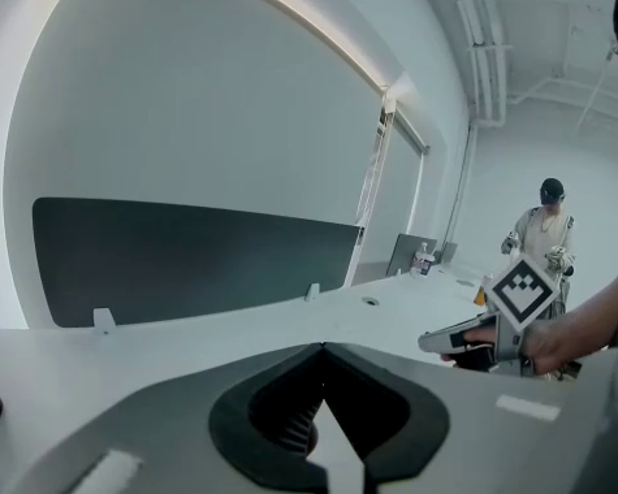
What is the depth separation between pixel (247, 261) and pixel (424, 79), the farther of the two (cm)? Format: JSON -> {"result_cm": 36.4}
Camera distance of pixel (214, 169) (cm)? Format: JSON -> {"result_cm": 49.2}
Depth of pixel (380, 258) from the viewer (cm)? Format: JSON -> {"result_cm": 135.3}
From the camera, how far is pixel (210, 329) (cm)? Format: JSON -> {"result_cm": 39.1}
